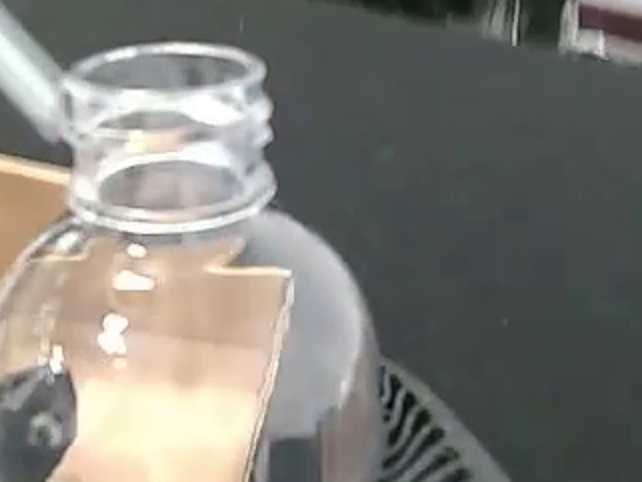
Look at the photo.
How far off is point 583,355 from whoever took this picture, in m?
approx. 0.314 metres
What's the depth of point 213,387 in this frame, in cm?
approx. 9.6 centimetres
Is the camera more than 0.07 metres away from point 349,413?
yes
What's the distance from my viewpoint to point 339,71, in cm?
approx. 39.8 centimetres
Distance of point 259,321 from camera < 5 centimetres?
no
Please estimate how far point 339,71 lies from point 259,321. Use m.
approx. 0.311 metres
